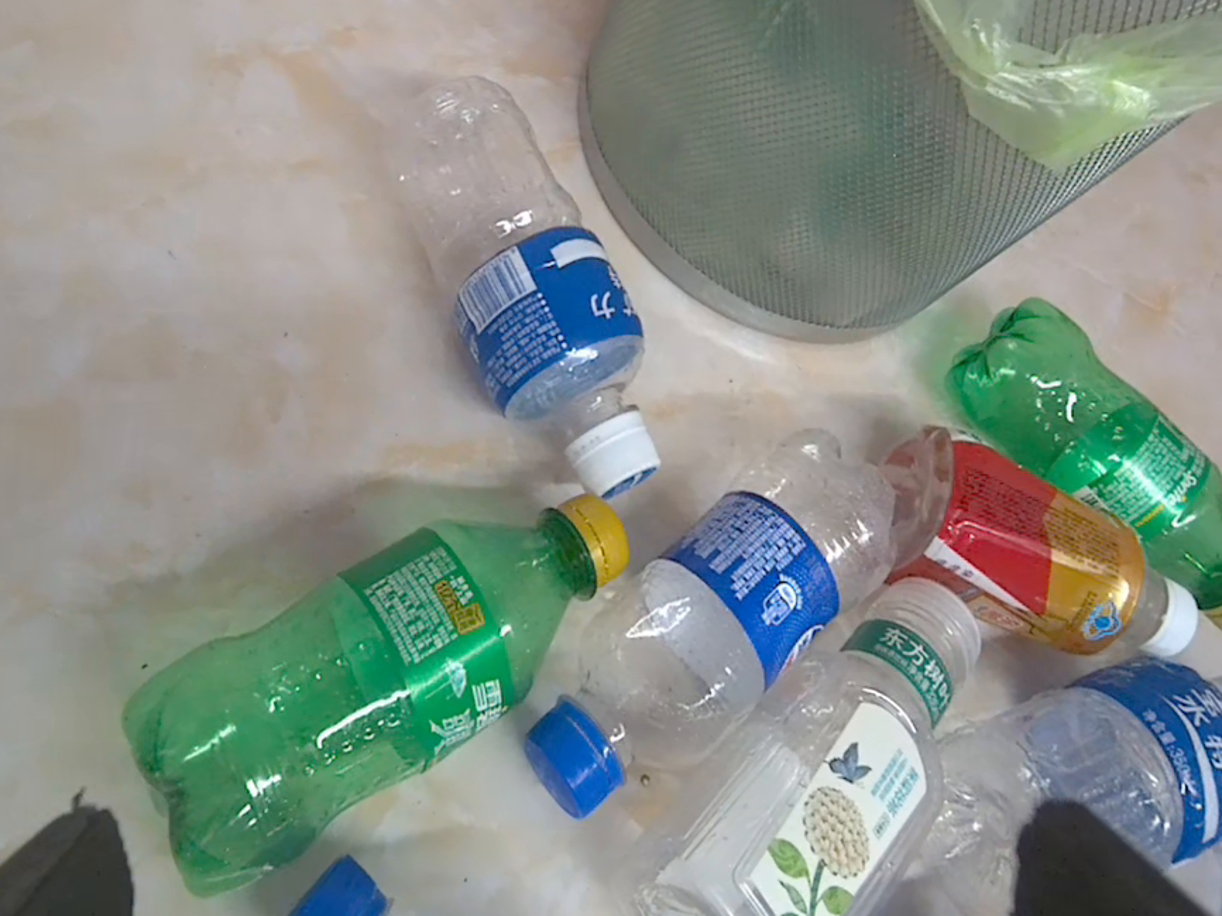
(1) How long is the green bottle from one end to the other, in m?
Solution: About 0.156 meters
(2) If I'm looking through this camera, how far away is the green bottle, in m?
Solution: About 0.266 meters
